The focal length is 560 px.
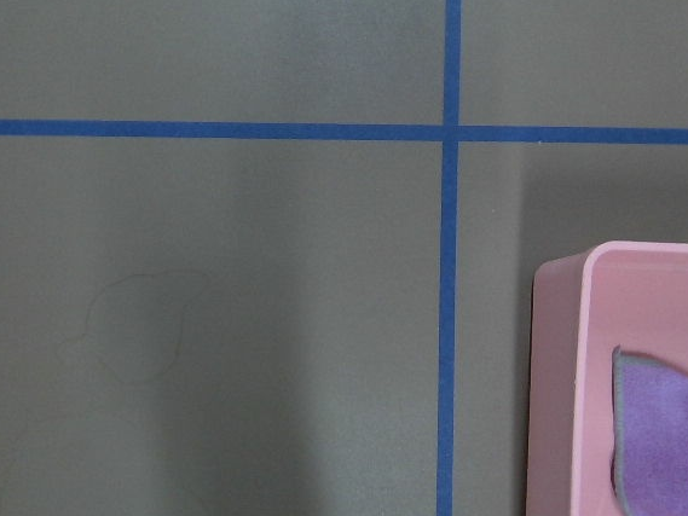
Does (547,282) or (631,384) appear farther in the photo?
(631,384)

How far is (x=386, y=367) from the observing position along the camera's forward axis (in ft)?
1.157

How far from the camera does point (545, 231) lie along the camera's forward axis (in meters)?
0.349

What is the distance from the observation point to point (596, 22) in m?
0.349

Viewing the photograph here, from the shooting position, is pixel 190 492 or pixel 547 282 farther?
pixel 190 492

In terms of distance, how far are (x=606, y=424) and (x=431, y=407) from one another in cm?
11.0

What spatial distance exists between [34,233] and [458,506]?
12.61 inches

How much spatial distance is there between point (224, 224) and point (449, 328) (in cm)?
15.7

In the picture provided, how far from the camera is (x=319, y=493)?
0.354 metres

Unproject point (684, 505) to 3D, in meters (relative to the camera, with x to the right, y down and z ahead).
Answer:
(0.195, 0.142, 0.313)

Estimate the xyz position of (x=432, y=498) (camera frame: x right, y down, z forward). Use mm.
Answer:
(56, 153, 351)

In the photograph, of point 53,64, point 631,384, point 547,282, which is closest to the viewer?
point 547,282

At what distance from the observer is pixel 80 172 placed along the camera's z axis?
1.177ft

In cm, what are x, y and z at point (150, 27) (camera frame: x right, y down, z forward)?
(-12.2, -14.6, 35.7)

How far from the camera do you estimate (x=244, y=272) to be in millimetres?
355

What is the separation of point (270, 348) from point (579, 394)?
0.608 feet

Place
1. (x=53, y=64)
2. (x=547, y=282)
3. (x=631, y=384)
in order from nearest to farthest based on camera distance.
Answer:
(x=547, y=282) < (x=631, y=384) < (x=53, y=64)

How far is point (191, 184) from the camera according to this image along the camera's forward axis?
35.6 centimetres

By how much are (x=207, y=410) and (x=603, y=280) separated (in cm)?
26.3

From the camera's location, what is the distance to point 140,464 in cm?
35.7

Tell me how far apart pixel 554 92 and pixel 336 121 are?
0.453ft

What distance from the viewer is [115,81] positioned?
0.358 meters
